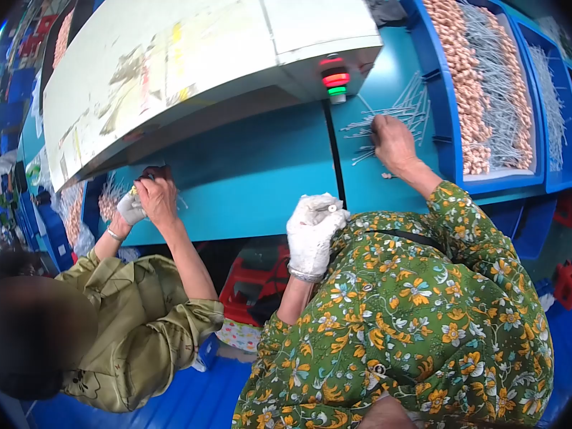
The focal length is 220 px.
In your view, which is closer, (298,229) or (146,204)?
(298,229)

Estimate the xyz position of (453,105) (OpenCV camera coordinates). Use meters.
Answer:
(0.277, -0.181, 0.251)

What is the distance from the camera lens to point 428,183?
302 millimetres

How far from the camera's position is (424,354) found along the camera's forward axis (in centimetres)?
13.4

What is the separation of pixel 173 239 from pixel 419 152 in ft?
1.80

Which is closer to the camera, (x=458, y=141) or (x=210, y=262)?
(x=458, y=141)

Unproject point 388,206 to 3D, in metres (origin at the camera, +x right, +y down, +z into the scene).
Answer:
(0.223, -0.018, 0.445)

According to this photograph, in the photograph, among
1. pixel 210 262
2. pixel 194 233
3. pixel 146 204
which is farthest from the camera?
pixel 210 262

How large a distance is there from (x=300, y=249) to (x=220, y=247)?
2.001 feet

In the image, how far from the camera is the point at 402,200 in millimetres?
433

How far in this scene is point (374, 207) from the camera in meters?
0.45

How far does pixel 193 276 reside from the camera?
429 millimetres

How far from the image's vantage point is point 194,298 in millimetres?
428

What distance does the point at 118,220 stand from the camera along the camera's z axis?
43.8 centimetres

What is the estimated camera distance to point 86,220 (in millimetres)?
555

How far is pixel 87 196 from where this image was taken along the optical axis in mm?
512

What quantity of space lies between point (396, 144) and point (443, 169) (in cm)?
16.9

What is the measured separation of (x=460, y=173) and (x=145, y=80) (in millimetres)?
477

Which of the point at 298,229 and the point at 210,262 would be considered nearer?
the point at 298,229

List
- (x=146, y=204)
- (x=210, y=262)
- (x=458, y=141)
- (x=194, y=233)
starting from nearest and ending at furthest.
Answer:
(x=458, y=141), (x=146, y=204), (x=194, y=233), (x=210, y=262)

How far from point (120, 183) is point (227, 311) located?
823 mm

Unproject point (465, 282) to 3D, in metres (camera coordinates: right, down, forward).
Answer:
(0.205, 0.076, 0.181)

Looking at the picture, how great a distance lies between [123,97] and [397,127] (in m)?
0.41
